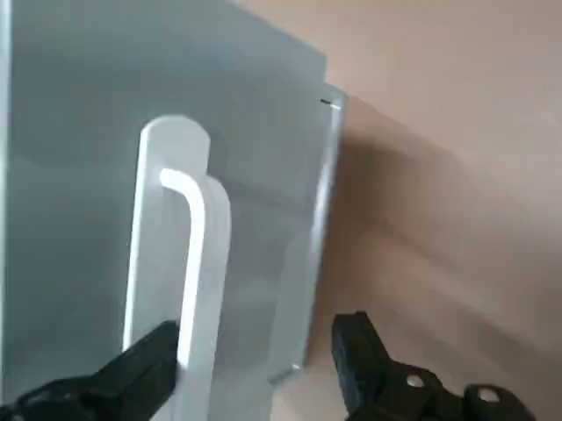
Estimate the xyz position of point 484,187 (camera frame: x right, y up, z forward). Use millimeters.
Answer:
(169, 23, 284)

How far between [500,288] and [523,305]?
19 mm

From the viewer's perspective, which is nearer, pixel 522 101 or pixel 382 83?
pixel 522 101

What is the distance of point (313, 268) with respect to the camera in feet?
1.297

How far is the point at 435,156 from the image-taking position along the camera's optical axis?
311mm

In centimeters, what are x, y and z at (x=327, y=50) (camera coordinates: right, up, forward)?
(5.0, 19.1, 39.3)

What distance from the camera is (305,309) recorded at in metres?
0.404

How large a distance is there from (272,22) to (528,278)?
41.7cm

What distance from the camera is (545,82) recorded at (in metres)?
0.255

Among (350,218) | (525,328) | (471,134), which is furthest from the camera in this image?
(350,218)

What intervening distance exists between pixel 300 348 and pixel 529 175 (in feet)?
0.986

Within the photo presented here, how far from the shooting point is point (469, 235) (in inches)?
11.51

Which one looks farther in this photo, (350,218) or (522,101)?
(350,218)

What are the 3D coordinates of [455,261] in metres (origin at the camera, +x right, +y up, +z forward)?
(0.153, -0.042, 0.301)

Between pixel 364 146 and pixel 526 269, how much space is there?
0.603ft

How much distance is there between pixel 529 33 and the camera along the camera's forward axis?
0.261 m

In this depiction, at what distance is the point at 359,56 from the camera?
1.195 feet

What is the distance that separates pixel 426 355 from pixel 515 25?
11.51 inches

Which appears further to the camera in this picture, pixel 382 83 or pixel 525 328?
pixel 382 83

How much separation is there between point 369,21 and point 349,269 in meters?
0.266

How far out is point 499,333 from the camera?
277mm

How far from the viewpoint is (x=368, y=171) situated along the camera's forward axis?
1.176 ft

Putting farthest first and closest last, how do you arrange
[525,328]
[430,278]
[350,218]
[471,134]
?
1. [350,218]
2. [430,278]
3. [471,134]
4. [525,328]
